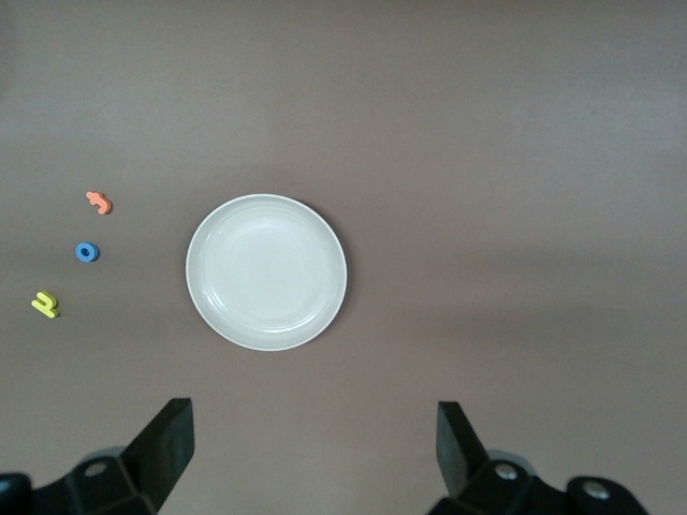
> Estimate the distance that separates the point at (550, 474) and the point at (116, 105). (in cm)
About 75.5 centimetres, straight-line.
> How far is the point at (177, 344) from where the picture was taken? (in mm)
About 562 millimetres from the camera.
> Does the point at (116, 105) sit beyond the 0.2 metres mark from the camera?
yep
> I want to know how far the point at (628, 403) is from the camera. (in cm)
55.7 centimetres or so.
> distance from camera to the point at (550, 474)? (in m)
I'd estimate 0.582 metres.
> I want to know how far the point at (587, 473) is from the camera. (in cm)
About 58.0 centimetres from the camera.
